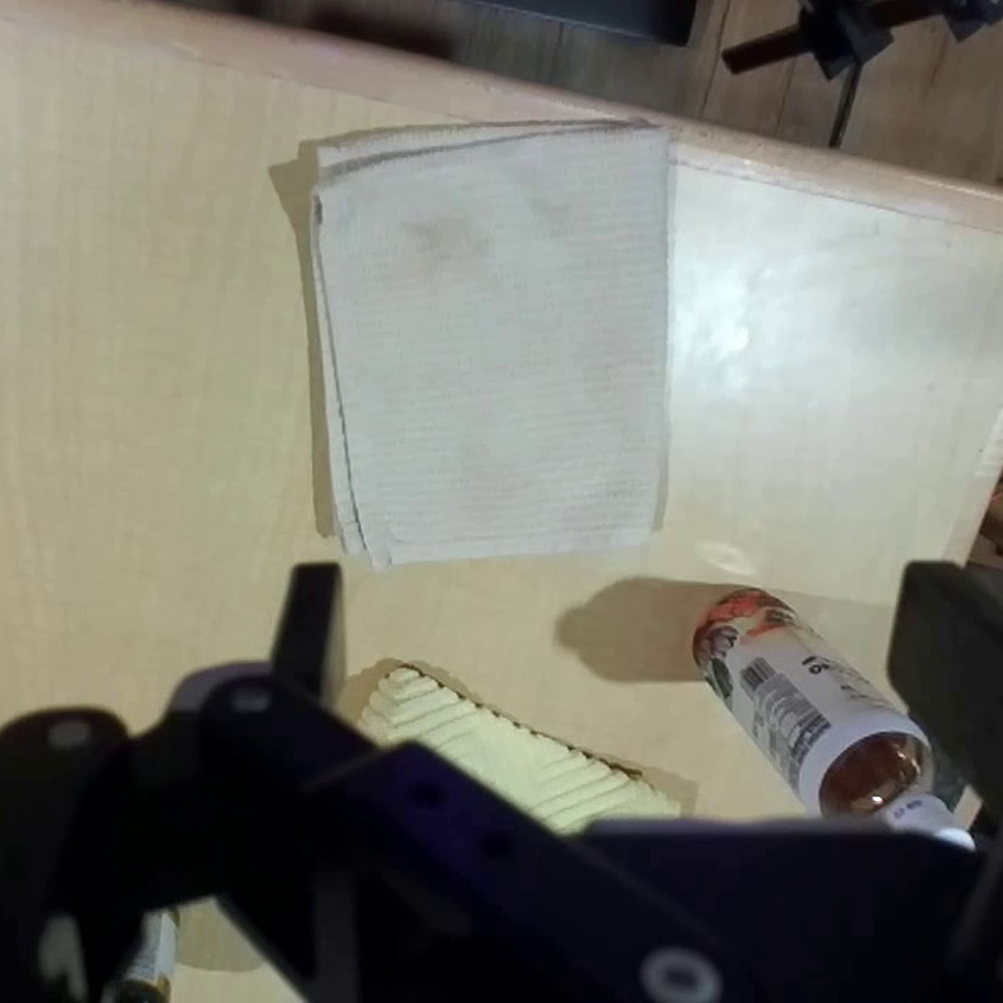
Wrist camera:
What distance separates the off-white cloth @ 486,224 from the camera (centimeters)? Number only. 51.6
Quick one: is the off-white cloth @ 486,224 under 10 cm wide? No.
